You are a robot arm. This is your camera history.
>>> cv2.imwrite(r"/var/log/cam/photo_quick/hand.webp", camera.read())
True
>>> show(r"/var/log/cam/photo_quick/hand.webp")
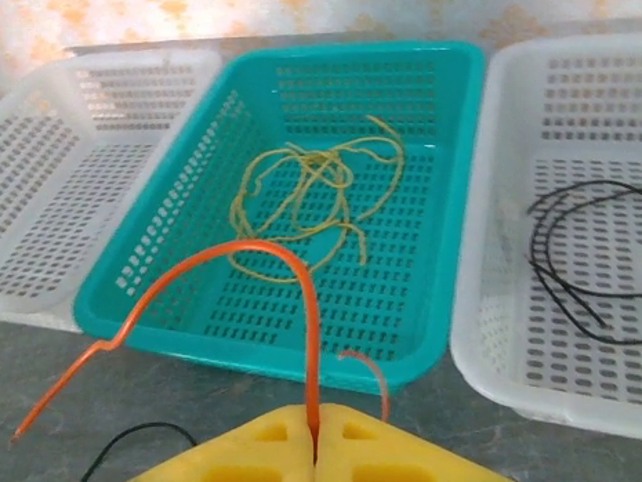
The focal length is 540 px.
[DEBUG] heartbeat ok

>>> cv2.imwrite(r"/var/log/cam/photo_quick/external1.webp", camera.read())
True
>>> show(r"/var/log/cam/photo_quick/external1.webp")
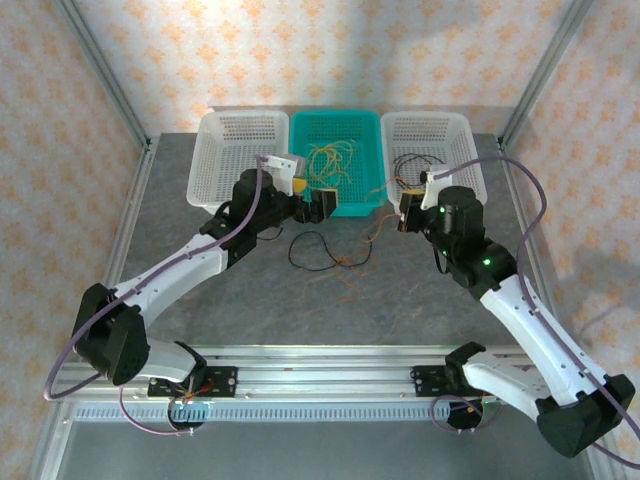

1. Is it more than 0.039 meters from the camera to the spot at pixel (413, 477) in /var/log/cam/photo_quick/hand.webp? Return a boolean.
True
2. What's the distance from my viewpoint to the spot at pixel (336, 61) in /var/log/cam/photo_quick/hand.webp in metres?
0.542 meters
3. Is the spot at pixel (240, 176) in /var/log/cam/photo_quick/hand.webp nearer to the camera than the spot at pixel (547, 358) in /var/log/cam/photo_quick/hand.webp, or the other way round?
The spot at pixel (547, 358) in /var/log/cam/photo_quick/hand.webp
